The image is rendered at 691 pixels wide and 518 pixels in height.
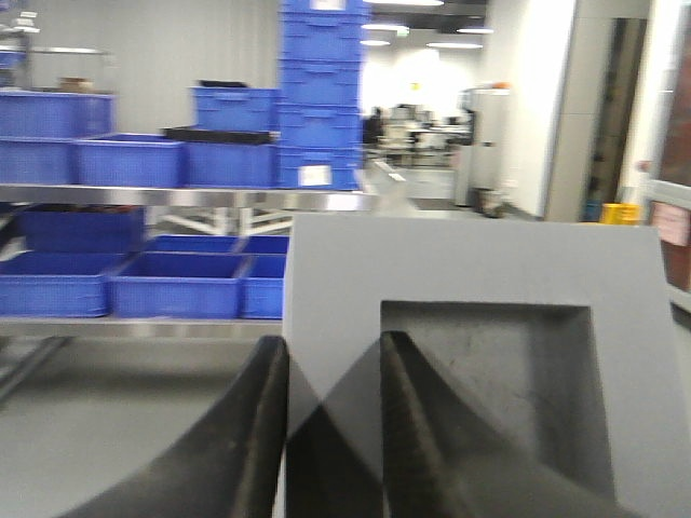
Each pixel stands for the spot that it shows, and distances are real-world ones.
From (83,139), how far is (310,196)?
2.648ft

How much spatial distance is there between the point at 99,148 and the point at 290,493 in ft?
6.385

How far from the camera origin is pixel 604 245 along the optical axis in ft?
0.564

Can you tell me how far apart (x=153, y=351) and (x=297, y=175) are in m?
1.209

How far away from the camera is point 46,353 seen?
2503 mm

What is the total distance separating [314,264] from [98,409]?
2.259 m

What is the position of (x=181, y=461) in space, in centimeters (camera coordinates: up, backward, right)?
(-3.1, -7.4, -2.1)

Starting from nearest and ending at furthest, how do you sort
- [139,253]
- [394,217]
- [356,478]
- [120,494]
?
[120,494]
[356,478]
[394,217]
[139,253]

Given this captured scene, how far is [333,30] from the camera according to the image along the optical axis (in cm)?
193.2

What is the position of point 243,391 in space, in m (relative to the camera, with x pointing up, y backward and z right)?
(-0.028, -0.097, -0.016)

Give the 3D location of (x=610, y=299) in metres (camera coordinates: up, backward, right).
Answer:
(-0.019, -0.169, 0.087)

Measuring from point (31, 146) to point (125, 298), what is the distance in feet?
2.045

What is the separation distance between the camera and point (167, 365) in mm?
2462

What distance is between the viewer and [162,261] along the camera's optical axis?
227.5 centimetres

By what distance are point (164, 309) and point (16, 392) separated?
2.525 feet

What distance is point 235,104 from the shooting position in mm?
1989

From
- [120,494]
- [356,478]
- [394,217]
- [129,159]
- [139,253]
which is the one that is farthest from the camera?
[139,253]

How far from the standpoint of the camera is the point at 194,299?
199.0 centimetres

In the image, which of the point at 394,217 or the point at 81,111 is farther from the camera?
the point at 81,111

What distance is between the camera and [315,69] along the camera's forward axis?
1961 mm

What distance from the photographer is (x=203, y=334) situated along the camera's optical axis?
196.4 cm

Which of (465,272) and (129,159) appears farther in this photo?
(129,159)
